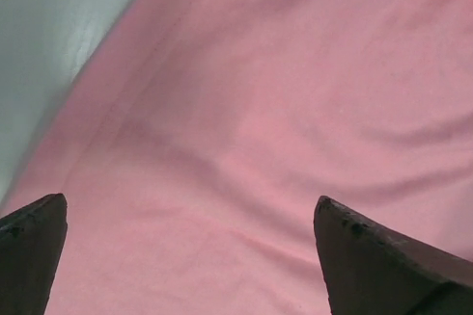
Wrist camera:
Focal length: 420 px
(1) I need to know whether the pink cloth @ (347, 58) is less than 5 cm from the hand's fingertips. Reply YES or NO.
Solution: NO
